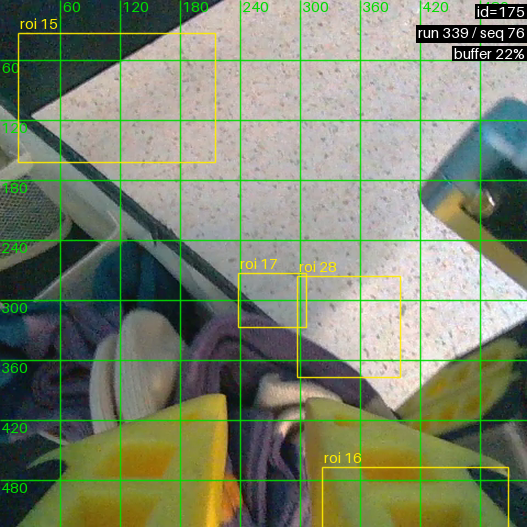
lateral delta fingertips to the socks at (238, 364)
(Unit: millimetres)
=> left: 9
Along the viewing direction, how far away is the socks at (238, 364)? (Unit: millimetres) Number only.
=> 151
